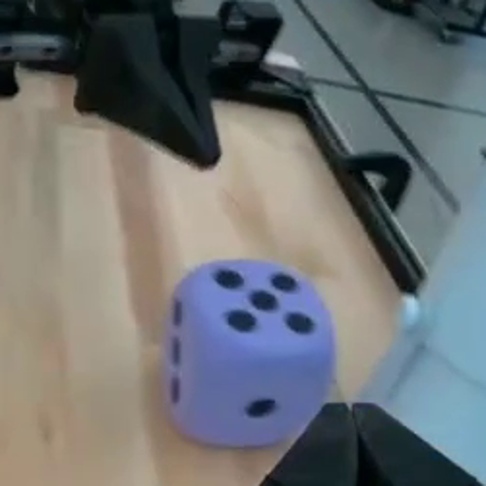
Query: will need to grip the purple die at (248, 330), how wide is it
[centimetres]
Result: roughly 9.6 centimetres
